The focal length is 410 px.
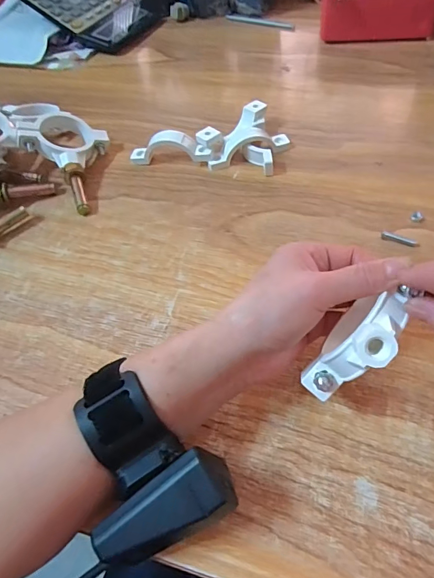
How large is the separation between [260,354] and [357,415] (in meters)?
0.087

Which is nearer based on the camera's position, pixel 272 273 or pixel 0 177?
pixel 272 273

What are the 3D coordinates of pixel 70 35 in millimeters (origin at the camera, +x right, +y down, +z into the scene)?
(-226, -393, 633)

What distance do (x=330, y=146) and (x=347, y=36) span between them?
0.790ft

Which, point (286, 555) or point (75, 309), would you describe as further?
point (75, 309)

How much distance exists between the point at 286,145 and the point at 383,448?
309mm

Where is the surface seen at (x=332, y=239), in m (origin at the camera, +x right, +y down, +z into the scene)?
(0.101, -0.043, 0.351)

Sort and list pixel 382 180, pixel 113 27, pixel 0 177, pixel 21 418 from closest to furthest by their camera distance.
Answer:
pixel 21 418, pixel 382 180, pixel 0 177, pixel 113 27

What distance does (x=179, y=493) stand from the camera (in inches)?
8.18

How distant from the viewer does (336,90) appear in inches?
19.46

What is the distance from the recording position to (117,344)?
1.044 ft

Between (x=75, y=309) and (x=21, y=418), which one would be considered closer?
(x=21, y=418)

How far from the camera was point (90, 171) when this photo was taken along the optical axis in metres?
0.445

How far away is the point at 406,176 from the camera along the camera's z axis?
387 millimetres

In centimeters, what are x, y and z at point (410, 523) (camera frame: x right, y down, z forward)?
(10.5, 12.7, 22.6)

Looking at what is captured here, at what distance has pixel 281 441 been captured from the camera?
26.0 centimetres

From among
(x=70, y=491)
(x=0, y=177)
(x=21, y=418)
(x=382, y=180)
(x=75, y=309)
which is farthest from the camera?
(x=0, y=177)

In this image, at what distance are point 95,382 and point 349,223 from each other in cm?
24.8

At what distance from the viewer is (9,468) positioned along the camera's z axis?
0.703 feet

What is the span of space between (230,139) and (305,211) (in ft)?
0.387

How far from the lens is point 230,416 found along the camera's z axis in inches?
10.80

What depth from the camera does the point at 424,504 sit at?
230mm

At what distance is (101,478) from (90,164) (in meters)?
0.335
